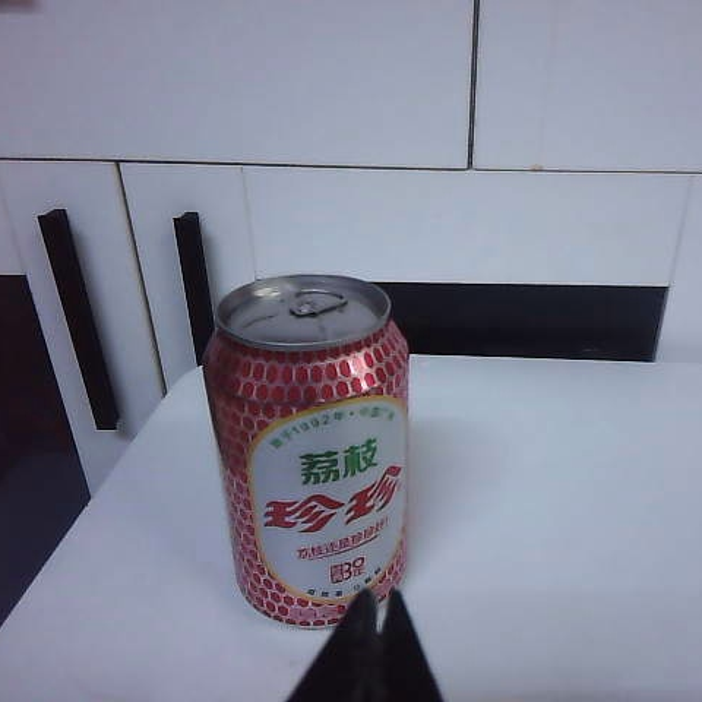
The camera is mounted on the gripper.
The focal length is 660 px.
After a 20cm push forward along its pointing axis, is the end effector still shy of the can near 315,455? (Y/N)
N
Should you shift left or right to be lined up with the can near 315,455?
Left
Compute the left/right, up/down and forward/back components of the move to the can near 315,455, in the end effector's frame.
3.0cm left / 5.0cm down / 9.0cm forward
